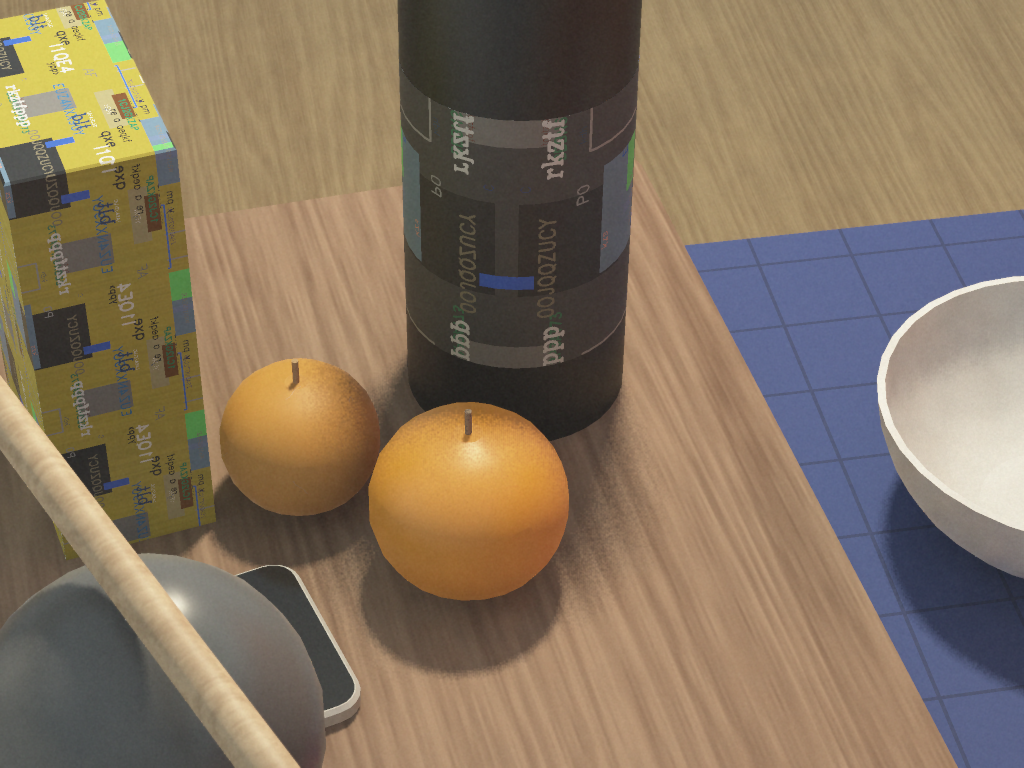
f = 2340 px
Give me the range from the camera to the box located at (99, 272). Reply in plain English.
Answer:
About 79.6 cm from the camera.
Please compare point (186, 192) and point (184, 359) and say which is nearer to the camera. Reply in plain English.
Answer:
I'd say point (184, 359).
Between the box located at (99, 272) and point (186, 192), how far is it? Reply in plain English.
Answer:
About 136.6 cm apart.
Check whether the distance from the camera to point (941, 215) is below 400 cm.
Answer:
Yes.
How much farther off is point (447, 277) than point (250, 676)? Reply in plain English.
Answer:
That's about 44.1 cm.
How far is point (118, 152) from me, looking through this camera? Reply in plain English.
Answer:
Maybe 77.3 cm.
